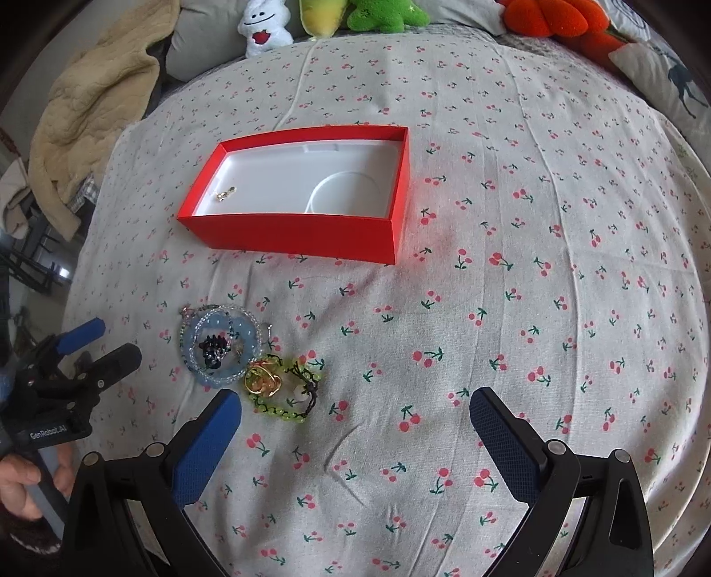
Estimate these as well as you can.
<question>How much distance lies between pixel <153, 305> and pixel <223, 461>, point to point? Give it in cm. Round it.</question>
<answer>Approximately 17 centimetres.</answer>
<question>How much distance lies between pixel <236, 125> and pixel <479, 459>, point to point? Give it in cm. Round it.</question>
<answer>Approximately 46 centimetres.</answer>
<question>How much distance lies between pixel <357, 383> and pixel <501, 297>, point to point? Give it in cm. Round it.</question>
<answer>Approximately 11 centimetres.</answer>
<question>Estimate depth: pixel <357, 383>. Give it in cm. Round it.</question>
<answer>Approximately 17 centimetres.</answer>
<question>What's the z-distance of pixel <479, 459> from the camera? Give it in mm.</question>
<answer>Approximately 137 millimetres.</answer>
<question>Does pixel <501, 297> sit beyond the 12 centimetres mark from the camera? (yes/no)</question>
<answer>Yes.</answer>
